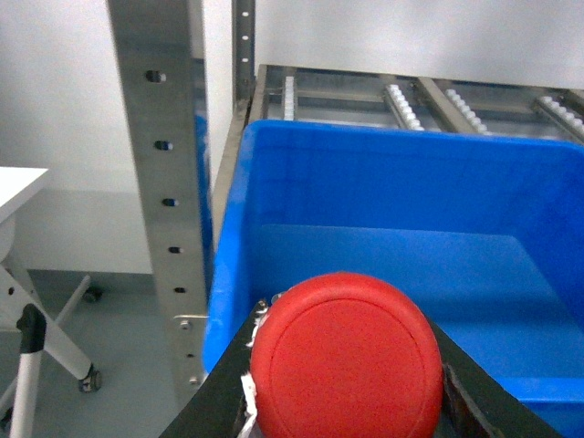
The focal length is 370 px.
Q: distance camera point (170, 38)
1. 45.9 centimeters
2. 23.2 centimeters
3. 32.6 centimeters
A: 2
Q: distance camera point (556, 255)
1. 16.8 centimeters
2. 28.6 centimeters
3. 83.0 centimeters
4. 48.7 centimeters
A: 4
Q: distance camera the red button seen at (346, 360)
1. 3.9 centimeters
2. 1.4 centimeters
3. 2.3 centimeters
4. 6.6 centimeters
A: 4
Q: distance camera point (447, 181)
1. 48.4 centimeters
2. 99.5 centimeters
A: 1
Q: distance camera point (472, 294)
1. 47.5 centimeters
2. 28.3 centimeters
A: 1
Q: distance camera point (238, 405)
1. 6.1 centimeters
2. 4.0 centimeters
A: 1
